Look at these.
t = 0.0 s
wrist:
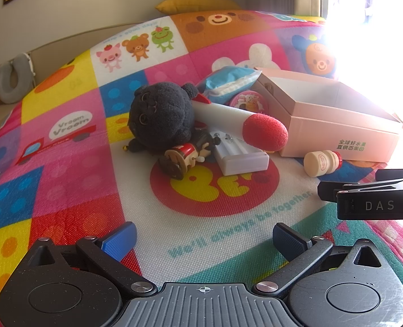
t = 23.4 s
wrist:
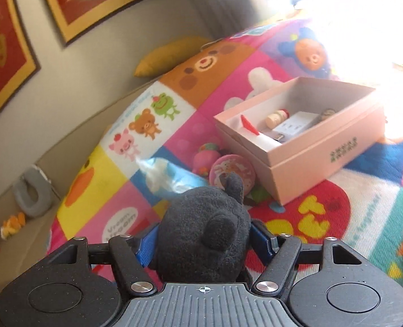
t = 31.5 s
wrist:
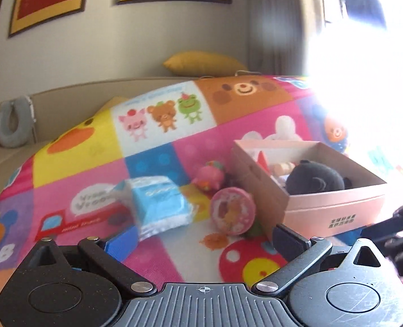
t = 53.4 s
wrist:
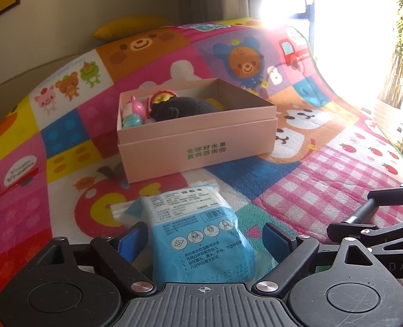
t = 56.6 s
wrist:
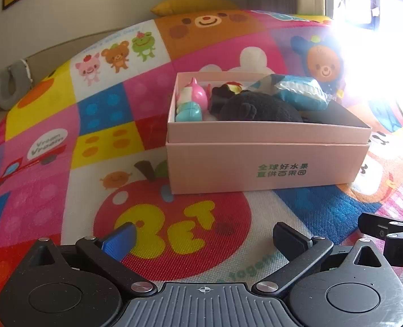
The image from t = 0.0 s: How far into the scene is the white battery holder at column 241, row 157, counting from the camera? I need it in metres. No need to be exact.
0.20
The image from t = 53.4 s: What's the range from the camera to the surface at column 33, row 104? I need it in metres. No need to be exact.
0.35
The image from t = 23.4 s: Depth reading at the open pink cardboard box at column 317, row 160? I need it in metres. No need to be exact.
0.20
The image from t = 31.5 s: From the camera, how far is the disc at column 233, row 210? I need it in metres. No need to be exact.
0.24
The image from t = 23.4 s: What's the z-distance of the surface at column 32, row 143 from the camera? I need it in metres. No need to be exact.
1.09
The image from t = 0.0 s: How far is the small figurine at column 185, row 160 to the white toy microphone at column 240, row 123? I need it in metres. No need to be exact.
0.06
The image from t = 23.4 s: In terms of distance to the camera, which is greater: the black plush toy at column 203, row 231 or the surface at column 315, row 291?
black plush toy at column 203, row 231
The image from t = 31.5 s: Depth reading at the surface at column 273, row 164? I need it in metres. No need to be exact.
0.38
